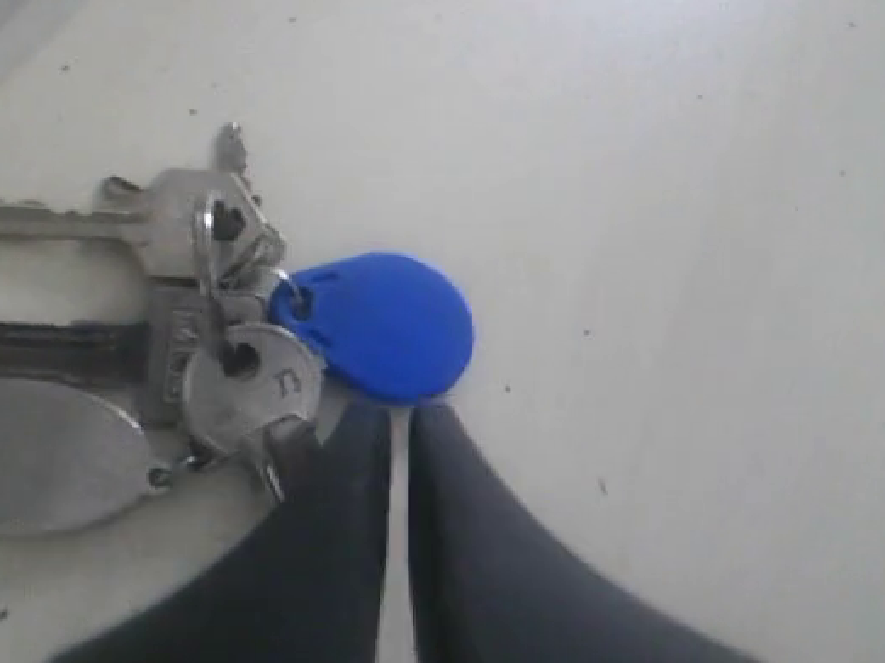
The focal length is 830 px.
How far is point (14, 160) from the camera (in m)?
0.160
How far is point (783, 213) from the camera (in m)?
0.193
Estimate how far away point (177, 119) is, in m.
0.171
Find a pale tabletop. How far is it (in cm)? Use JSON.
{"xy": [690, 160], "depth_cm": 19.4}
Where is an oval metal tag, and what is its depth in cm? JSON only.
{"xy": [19, 453], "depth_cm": 13.6}
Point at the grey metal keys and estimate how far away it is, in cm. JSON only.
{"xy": [213, 359], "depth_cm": 14.3}
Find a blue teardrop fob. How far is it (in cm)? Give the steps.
Location: (381, 328)
Opposite edges: (324, 264), (451, 387)
Size in the image = sqrt((451 - 324)**2 + (387 - 264)**2) = 177 px
Physical size ~ 3.4 cm
Depth = focal length * physical size / size in the image = 830 * 3.4 / 177 = 15.9 cm
